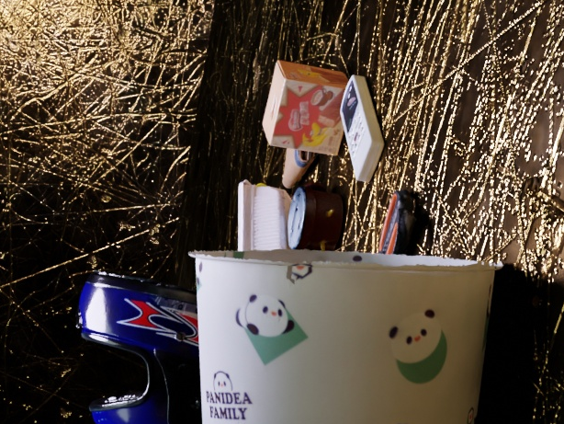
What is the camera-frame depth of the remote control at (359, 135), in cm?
99.2
